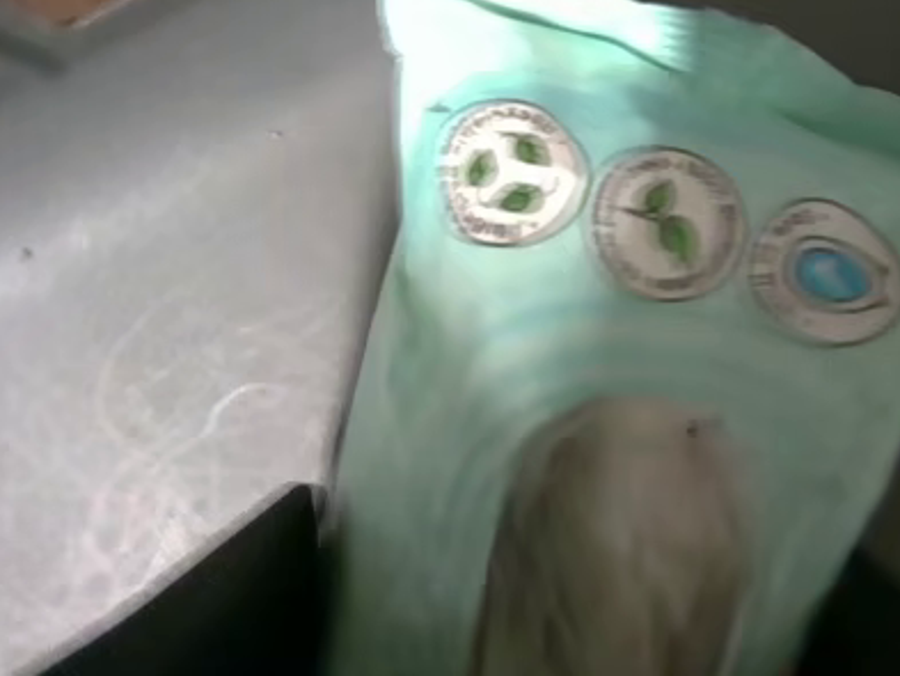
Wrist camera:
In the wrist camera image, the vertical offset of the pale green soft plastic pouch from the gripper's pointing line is 42 mm up.
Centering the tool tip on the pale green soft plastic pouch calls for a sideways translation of 19 mm right.
